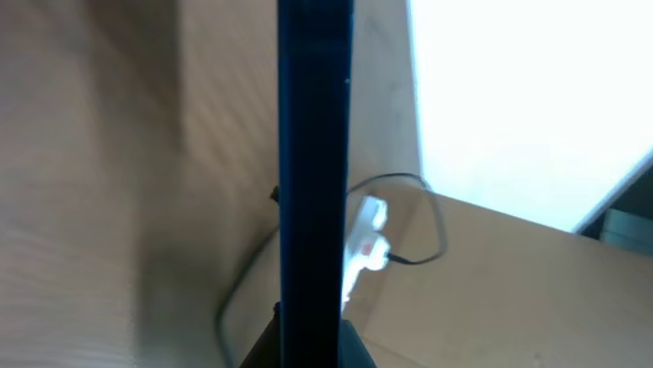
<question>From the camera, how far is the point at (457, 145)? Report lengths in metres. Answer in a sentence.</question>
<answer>The camera is separated from the point at (457, 145) by 0.806 metres.</answer>
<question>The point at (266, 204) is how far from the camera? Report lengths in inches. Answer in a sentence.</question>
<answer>In camera coordinates, the point at (266, 204) has a depth of 14.3 inches.</answer>
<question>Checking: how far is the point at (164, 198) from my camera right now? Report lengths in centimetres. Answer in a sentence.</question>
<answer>The z-distance from the camera to the point at (164, 198) is 24.9 centimetres.</answer>
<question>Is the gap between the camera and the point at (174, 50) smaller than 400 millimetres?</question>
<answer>yep</answer>
